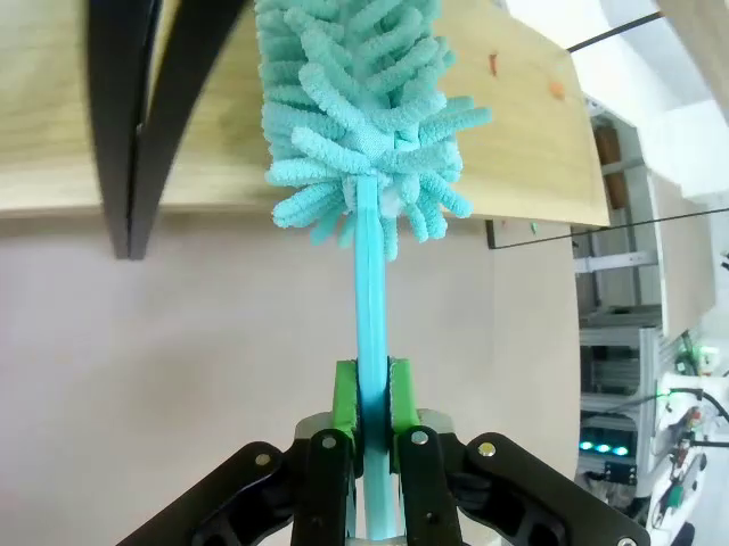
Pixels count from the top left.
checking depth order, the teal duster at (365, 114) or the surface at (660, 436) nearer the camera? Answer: the teal duster at (365, 114)
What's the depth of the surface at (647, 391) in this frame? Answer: around 1213 mm
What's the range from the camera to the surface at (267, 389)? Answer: around 338 mm
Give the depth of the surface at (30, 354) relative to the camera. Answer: around 234 mm
